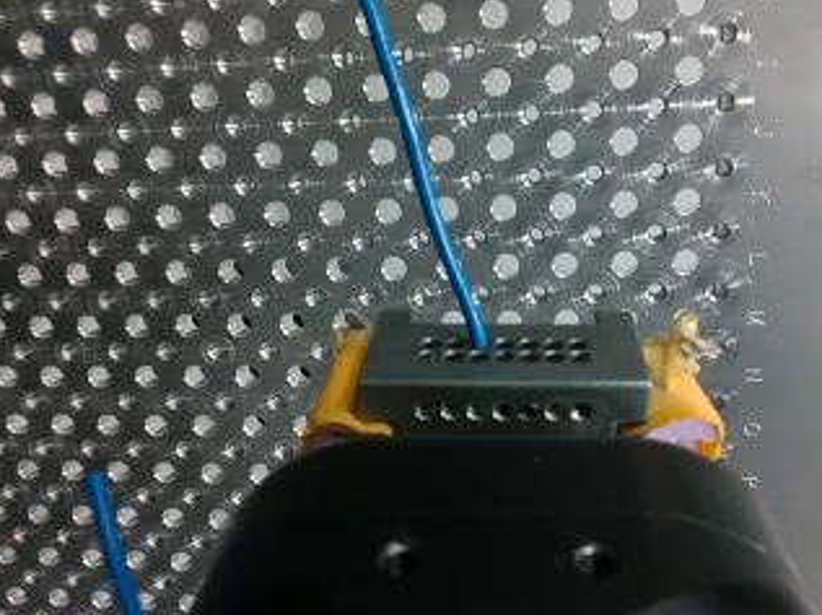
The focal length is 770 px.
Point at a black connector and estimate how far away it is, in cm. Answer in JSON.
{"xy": [496, 364], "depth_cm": 12.5}
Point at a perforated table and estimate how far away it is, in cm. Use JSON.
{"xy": [149, 188], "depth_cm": 27.8}
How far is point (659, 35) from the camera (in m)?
0.241
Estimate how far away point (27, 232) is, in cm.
28.8
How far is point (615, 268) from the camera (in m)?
0.263
